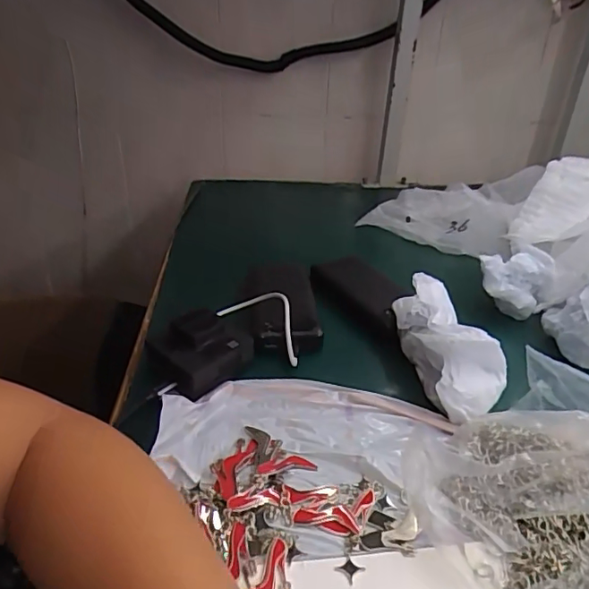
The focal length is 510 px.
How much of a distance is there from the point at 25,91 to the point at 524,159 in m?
1.048

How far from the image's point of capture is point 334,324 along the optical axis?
0.574 metres

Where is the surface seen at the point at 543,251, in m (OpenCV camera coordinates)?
(0.284, -0.048, 0.582)

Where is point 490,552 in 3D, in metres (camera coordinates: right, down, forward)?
(0.129, 0.171, 0.338)

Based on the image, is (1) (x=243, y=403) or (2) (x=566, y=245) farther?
(2) (x=566, y=245)

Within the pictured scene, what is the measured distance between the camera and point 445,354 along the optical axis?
0.443 meters

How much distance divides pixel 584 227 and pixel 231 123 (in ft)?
2.134

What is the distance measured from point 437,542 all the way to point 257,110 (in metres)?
0.806

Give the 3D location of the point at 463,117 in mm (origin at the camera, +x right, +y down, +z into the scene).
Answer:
(346, -362, 1045)

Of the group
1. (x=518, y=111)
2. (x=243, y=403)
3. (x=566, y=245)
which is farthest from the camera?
(x=518, y=111)

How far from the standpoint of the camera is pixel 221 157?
1034 mm

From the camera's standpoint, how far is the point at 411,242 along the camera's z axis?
76.4cm

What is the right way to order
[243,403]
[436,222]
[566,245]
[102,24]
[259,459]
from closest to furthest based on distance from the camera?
[259,459], [243,403], [566,245], [436,222], [102,24]

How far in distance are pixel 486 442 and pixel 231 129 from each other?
77.9cm

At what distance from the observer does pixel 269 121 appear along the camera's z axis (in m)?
0.950

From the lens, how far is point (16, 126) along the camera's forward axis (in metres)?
1.047

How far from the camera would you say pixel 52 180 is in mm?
1103

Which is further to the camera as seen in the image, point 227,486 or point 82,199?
point 82,199

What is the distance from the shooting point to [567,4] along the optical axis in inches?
33.34

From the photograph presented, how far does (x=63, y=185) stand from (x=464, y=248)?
85.8cm

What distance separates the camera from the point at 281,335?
513 mm

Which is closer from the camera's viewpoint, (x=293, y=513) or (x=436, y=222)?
(x=293, y=513)

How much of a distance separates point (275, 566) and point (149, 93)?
94.3cm
